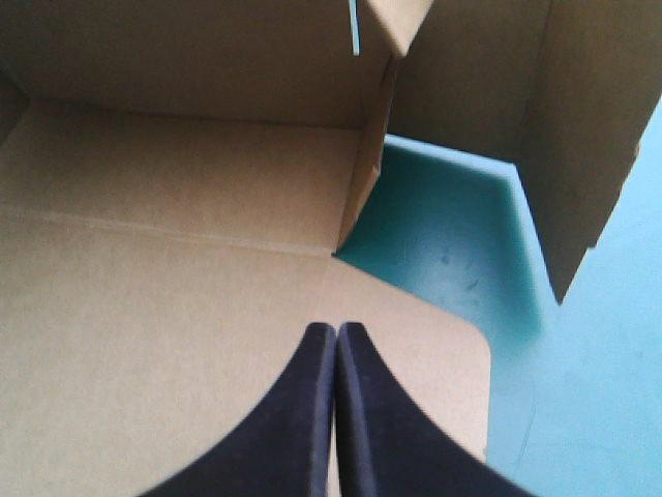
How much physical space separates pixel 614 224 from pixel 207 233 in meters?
0.252

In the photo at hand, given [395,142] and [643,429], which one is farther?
[395,142]

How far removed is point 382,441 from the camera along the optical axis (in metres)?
0.072

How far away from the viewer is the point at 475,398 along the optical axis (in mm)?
266

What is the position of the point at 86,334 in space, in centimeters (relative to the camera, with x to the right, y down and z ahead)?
(-14.8, 6.7, 31.3)

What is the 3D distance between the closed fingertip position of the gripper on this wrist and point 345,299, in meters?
0.181

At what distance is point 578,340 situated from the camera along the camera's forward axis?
276mm

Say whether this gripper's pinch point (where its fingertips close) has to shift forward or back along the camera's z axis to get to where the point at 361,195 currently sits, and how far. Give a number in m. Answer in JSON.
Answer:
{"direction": "forward", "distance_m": 0.156}

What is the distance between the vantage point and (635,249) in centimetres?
29.7

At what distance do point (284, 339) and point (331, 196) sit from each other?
0.324 feet

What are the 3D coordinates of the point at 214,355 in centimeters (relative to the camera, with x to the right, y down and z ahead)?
(-6.7, 7.6, 29.6)

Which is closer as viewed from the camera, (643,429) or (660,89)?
(660,89)

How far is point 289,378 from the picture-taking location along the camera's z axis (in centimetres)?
9.2

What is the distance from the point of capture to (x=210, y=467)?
2.56 inches

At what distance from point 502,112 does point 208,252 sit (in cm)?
20.0

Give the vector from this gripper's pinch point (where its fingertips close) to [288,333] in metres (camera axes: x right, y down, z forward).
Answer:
(-0.026, 0.032, 0.175)

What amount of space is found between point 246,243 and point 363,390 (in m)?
0.250

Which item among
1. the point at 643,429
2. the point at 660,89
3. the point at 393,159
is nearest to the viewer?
the point at 660,89

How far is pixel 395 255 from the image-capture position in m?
0.314

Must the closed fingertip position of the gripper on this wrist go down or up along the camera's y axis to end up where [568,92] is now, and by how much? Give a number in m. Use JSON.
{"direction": "up", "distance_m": 0.092}

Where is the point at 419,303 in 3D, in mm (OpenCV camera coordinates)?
(52, 46, 295)

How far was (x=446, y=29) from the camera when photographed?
26.3cm

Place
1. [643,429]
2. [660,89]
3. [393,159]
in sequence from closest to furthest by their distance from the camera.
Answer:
[660,89] → [643,429] → [393,159]

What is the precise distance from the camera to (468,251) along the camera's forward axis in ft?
1.016

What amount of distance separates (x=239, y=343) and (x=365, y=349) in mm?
209

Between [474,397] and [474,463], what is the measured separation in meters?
0.214

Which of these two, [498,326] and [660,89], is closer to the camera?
[660,89]
